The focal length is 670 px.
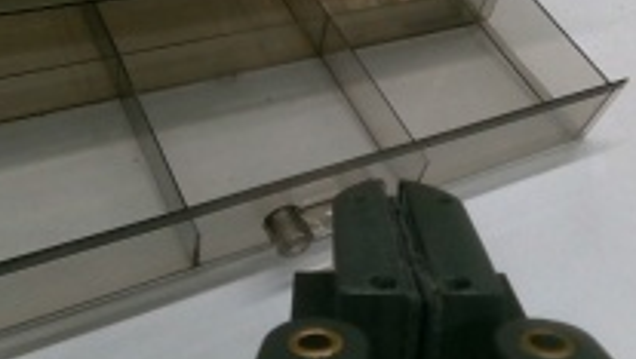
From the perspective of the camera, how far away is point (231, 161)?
208mm

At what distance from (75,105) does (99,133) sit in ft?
0.04

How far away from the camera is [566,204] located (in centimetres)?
22.3

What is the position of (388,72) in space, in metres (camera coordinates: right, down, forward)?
(0.026, -0.040, 0.247)

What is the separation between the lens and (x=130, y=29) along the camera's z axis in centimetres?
19.7

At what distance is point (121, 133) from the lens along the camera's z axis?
0.21 metres

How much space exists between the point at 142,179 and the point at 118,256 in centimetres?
4.4

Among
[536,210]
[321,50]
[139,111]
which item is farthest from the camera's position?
[321,50]

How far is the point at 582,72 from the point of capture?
0.23 meters

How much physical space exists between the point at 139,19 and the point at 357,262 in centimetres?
13.8

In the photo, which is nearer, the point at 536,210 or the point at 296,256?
the point at 296,256

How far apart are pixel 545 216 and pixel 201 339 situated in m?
0.12

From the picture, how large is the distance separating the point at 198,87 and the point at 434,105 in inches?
3.29

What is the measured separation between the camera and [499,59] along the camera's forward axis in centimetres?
26.3

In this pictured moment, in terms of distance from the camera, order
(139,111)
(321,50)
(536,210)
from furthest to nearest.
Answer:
1. (321,50)
2. (536,210)
3. (139,111)

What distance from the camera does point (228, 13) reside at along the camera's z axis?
211mm

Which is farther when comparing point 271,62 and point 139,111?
point 271,62

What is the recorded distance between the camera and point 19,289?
14.9 cm

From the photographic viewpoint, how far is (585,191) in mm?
228

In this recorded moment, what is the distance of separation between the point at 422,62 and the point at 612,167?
79 millimetres

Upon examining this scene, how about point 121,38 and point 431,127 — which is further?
point 431,127

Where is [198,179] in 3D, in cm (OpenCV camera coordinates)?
(-3.6, 0.0, 20.2)

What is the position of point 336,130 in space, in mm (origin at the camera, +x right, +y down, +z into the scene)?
(6, -16, 224)
